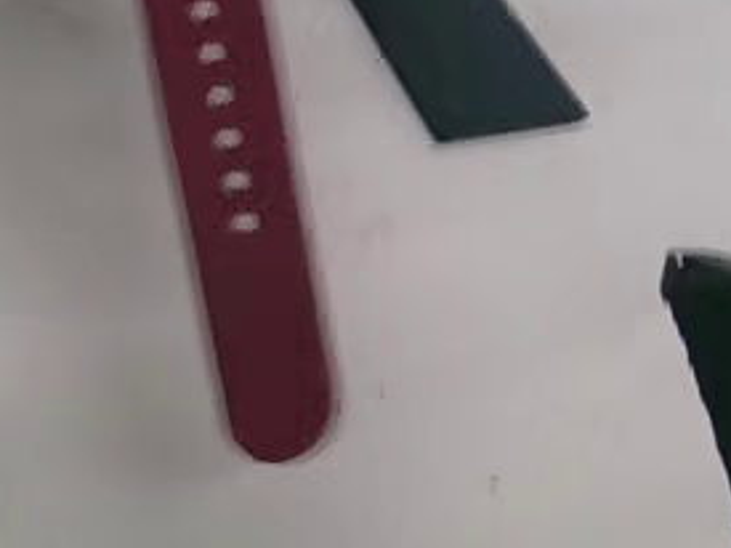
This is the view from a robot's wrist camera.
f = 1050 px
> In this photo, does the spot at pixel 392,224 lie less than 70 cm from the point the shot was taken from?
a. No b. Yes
b. Yes
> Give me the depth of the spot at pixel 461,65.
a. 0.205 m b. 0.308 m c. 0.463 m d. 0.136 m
b. 0.308 m
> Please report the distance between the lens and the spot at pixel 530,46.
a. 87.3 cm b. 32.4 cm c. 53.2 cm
b. 32.4 cm
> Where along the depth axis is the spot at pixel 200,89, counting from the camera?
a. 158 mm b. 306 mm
a. 158 mm
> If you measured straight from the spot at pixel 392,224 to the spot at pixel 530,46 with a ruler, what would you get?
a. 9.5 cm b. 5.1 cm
a. 9.5 cm
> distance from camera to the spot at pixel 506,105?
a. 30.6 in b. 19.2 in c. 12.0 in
c. 12.0 in
